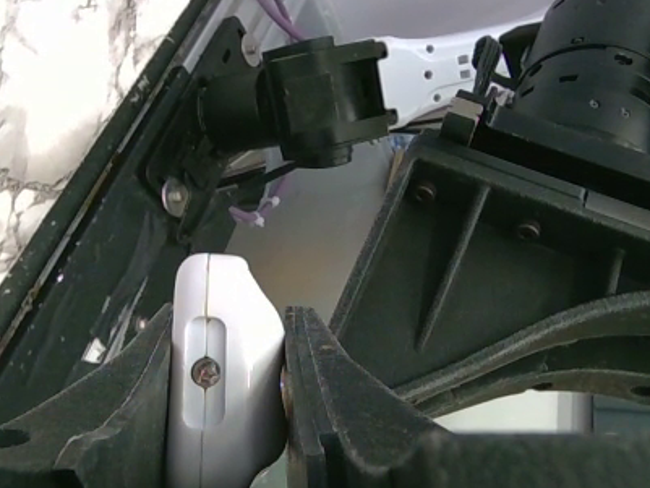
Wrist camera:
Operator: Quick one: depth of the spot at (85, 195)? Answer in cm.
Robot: About 39.5 centimetres.
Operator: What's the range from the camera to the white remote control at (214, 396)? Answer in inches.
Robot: About 4.4 inches.
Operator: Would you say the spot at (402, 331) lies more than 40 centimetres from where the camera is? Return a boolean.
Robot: False
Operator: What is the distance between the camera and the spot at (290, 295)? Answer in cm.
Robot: About 62.6 centimetres.
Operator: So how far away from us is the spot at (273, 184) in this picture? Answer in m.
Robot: About 0.600 metres.
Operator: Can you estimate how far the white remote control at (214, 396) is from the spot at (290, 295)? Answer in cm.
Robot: About 51.6 centimetres.
